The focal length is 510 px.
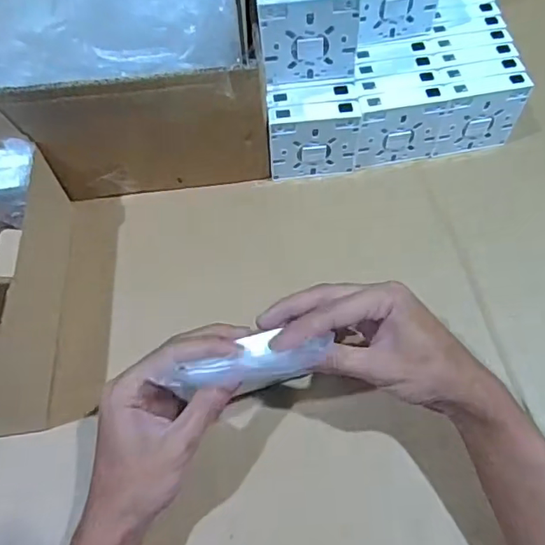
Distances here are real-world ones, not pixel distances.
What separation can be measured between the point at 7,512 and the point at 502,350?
41.9 cm

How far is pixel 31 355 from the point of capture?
443 millimetres

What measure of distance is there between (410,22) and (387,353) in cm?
33.4

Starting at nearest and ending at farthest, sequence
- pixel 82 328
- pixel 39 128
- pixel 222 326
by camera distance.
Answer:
pixel 222 326 < pixel 39 128 < pixel 82 328

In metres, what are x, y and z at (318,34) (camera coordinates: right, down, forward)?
(0.039, -0.206, 0.424)

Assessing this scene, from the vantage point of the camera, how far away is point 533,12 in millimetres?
645

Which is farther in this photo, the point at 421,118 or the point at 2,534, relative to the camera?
the point at 421,118

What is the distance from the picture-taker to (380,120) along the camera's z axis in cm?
46.6

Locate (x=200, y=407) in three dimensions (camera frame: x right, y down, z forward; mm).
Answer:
(-46, 86, 340)

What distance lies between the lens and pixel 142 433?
1.105ft

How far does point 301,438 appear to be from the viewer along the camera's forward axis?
41.0 cm

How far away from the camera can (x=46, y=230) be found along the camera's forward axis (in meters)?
0.50

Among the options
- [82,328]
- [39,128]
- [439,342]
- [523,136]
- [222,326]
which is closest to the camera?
[439,342]

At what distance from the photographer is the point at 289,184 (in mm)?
527

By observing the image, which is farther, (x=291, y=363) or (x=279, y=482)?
(x=279, y=482)

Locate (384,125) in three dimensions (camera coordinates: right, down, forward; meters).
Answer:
(0.108, -0.142, 0.474)

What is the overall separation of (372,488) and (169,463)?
16.1cm

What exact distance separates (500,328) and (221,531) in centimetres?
28.9

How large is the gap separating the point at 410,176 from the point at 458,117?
77mm

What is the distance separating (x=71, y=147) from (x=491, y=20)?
436mm

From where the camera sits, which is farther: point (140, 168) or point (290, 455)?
point (140, 168)

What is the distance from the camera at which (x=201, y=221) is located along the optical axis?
511 mm

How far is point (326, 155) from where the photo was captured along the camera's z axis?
497 mm
